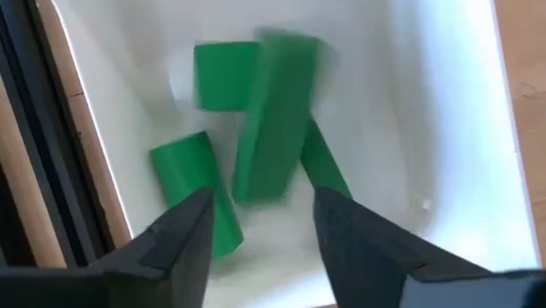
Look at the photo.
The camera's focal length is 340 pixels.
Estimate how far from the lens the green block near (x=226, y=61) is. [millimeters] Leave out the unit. 150
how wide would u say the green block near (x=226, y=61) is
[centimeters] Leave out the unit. 2.8
